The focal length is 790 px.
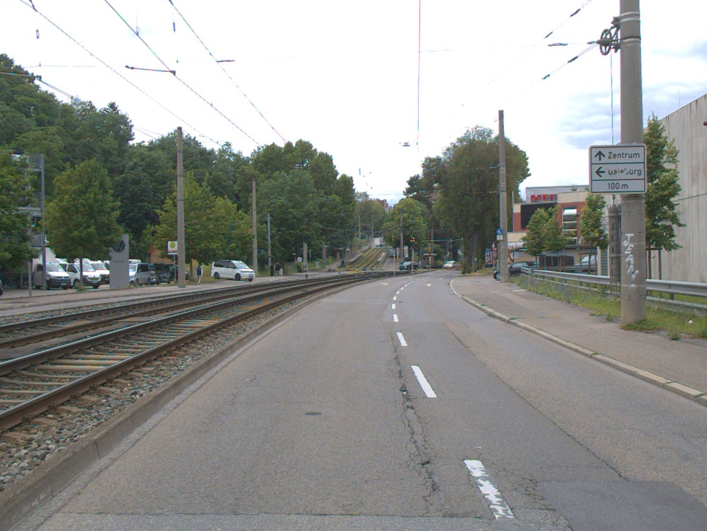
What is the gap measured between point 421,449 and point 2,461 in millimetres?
3360

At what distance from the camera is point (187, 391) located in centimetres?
927

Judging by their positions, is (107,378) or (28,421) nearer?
(28,421)

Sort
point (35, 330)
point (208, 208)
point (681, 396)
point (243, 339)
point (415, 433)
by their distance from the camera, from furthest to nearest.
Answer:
point (208, 208) > point (35, 330) > point (243, 339) > point (681, 396) > point (415, 433)

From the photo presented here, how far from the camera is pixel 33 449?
629 cm

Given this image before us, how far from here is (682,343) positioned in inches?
554

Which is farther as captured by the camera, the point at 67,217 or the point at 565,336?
the point at 67,217

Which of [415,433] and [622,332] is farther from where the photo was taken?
[622,332]

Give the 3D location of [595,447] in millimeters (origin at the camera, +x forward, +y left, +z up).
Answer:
(6875, -2097, -1506)

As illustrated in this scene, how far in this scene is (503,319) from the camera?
2253 centimetres

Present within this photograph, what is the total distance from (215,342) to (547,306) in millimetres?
13797

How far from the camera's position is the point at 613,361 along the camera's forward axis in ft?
40.9

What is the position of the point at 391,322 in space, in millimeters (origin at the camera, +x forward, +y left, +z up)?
(20889, -996, -1439)

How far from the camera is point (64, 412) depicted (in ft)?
26.8

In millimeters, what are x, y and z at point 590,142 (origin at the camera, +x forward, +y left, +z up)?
(16952, -5069, 2506)

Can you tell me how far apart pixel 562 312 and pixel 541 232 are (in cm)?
3563

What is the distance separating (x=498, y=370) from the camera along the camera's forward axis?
11789mm

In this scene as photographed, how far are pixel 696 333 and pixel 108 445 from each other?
480 inches

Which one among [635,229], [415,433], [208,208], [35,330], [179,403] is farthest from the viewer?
[208,208]

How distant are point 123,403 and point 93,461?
2606mm

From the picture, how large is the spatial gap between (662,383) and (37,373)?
28.2ft

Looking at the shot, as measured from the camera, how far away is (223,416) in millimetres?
8021

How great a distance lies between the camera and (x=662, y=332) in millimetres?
16011
